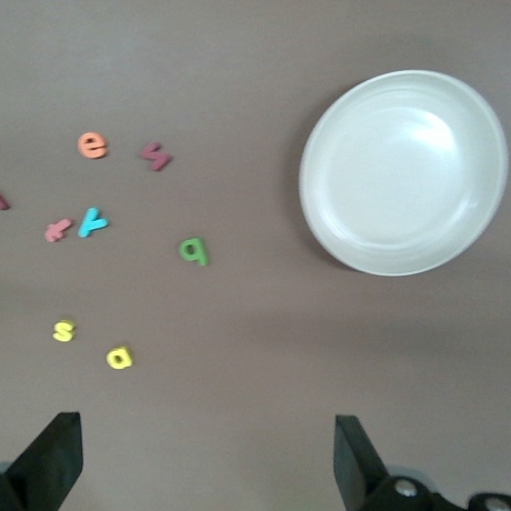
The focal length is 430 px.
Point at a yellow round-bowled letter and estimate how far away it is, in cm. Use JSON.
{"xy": [120, 358], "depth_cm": 52.0}
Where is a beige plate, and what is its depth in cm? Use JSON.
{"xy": [403, 171], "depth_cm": 43.7}
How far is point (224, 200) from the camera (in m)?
0.461
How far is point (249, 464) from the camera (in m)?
0.555
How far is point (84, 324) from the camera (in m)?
0.510
